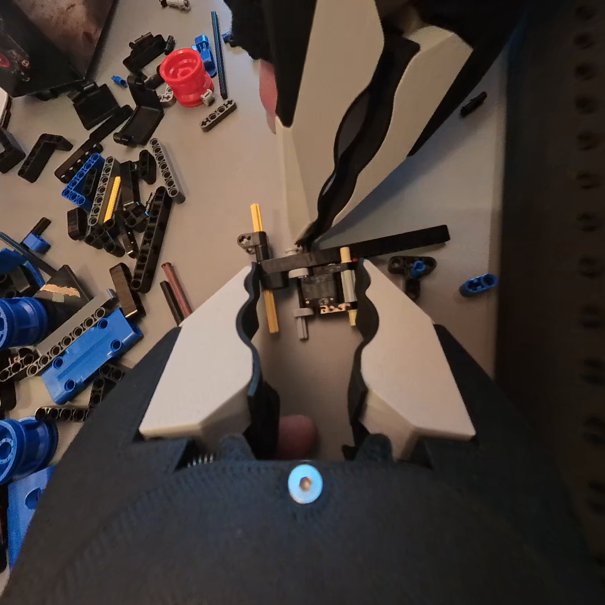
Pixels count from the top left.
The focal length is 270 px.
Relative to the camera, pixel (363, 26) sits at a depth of 7.9 cm.
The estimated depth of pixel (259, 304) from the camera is 15.7 cm.
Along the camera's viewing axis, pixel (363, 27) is 7.9 cm out.
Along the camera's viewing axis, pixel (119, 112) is 20.9 cm out.
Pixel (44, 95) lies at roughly 23.2 cm from the camera.
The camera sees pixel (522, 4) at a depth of 8.8 cm.
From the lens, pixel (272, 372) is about 14.7 cm away.
